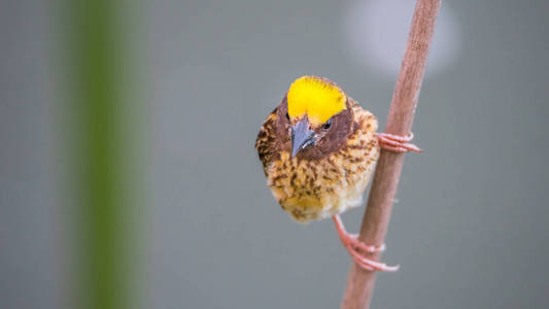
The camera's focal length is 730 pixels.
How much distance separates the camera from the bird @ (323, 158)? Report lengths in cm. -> About 27.5 cm.
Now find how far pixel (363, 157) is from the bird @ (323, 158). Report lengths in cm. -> Close to 1.5 cm.
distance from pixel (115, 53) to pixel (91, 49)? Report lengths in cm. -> roughly 0.7 cm
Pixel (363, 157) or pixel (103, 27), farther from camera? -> Pixel (363, 157) is farther.
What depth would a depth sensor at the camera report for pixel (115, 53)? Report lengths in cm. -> It's about 20.7 cm away.
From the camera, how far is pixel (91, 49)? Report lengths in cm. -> About 20.4 cm.
